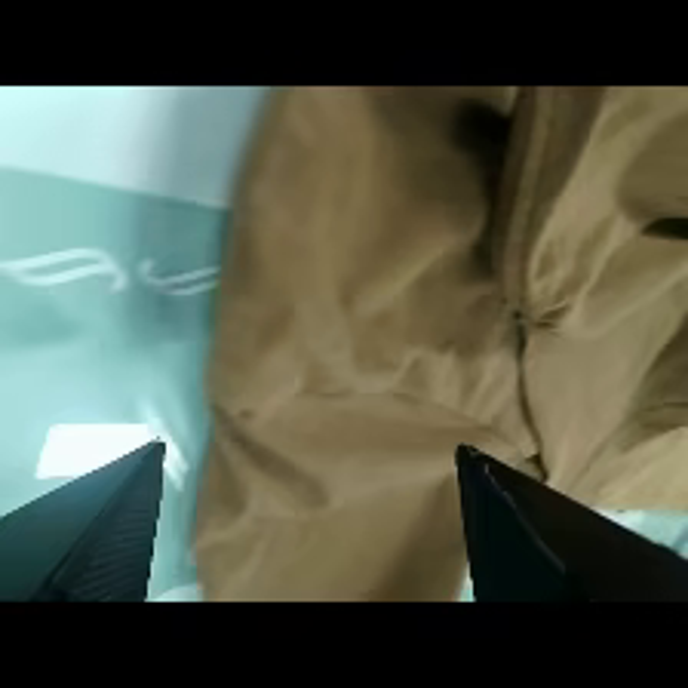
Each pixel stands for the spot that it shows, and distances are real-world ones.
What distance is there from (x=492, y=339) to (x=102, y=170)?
162 millimetres

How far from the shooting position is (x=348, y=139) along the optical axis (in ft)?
0.634

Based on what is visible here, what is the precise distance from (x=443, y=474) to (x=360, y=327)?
0.098 m

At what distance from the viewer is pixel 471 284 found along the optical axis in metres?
0.255

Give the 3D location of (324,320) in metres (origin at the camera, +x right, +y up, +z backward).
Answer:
(0.001, 0.010, -0.216)

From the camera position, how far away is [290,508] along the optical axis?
250mm

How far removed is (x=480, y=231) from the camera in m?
0.239

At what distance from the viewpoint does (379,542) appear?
30.1 centimetres

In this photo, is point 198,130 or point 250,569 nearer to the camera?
point 198,130

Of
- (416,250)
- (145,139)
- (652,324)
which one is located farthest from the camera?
(652,324)

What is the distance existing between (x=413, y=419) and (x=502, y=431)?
62 mm

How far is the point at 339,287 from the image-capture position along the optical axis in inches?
8.53

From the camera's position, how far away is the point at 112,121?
6.08 inches

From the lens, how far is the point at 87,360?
179 millimetres

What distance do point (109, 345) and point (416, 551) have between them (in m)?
0.190

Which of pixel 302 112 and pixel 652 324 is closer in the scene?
pixel 302 112

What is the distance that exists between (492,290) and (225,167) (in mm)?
124

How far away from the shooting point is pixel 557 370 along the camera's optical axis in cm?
32.0

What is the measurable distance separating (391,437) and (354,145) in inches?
4.44

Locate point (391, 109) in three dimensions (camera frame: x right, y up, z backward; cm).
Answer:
(1.9, 6.6, -19.8)

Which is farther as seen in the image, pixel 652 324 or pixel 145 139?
pixel 652 324

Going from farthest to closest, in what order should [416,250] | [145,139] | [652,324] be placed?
[652,324], [416,250], [145,139]

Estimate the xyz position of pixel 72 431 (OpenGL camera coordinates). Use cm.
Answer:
(-6.3, -1.9, -18.6)
